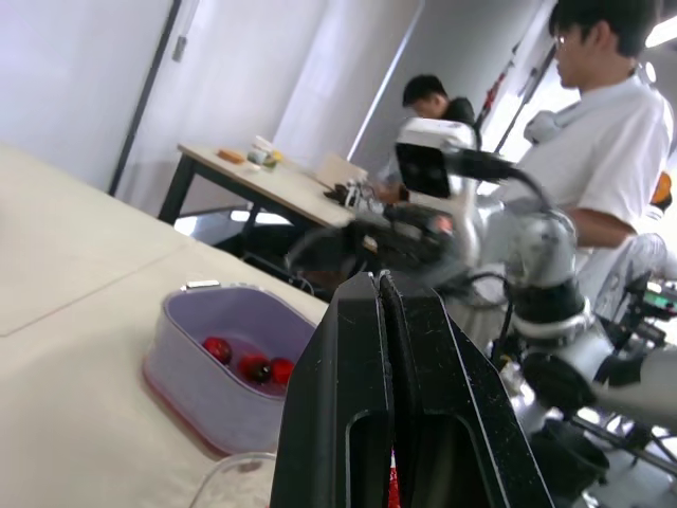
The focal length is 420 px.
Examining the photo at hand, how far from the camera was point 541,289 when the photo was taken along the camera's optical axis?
0.36 metres

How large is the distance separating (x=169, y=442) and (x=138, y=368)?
0.278ft

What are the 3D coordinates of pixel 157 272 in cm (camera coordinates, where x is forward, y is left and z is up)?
(53.5, 23.5, -2.2)

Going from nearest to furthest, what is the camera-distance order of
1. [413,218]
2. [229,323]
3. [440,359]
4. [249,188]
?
[440,359] < [413,218] < [229,323] < [249,188]

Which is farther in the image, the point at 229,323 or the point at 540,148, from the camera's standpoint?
the point at 540,148

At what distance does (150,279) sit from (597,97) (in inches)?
39.14

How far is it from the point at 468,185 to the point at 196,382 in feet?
0.77

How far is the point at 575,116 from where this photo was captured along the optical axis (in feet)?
3.08

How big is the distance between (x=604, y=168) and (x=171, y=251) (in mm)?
884

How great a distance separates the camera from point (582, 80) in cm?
93.6

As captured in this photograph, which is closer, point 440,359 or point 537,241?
point 440,359

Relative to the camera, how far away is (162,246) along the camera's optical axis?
24.47 inches

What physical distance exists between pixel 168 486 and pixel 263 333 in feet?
0.57

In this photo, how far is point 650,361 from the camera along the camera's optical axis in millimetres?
342

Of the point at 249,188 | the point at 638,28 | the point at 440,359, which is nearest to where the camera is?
the point at 440,359

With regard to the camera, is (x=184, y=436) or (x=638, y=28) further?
(x=638, y=28)

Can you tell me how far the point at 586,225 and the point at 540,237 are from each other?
0.66m

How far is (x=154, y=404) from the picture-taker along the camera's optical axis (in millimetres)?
325

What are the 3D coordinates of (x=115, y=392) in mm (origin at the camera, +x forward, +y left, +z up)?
(320, 173, -106)

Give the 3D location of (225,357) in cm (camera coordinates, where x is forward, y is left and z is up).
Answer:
(37.9, 10.4, -9.3)

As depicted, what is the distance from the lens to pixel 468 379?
0.203 ft

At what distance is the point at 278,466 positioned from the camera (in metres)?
0.06

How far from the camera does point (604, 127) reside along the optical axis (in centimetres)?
90.3
